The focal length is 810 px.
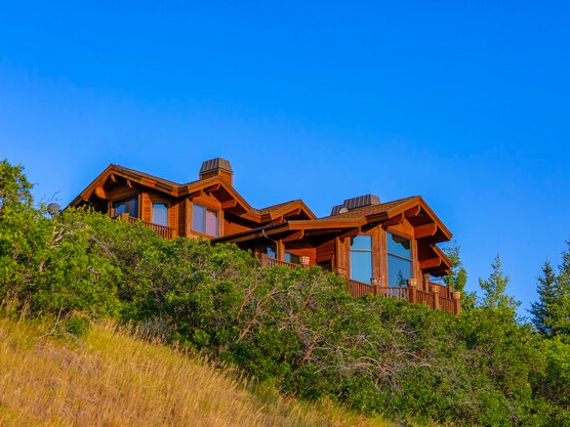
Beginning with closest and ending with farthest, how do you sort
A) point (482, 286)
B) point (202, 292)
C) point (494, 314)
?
point (202, 292)
point (494, 314)
point (482, 286)

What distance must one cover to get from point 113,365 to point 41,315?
1.72 meters

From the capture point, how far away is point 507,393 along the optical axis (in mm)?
23755

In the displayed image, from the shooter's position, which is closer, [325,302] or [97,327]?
[97,327]

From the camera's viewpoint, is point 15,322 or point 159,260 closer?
point 15,322

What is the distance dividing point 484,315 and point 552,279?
24.5 meters

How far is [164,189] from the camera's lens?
2996cm

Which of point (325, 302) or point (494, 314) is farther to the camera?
point (494, 314)

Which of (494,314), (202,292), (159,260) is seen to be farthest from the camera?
(494,314)

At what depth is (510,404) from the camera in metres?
23.1

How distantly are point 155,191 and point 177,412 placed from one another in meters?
19.6

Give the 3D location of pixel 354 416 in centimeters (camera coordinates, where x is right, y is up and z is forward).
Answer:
(147, -431, 1722)

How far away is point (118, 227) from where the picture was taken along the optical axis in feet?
74.0

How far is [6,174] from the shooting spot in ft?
48.9

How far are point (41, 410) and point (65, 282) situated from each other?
379 centimetres

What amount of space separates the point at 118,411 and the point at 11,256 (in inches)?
159

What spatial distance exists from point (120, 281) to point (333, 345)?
542 centimetres

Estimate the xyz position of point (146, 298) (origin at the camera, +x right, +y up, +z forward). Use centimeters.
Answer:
(-316, -193, 1848)

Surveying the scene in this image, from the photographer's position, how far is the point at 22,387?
10.6 metres

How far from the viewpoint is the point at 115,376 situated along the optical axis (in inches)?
484

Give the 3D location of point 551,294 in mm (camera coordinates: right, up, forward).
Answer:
(15449, -4704, 47021)

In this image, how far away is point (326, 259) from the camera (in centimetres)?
2999

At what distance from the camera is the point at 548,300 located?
4668 centimetres
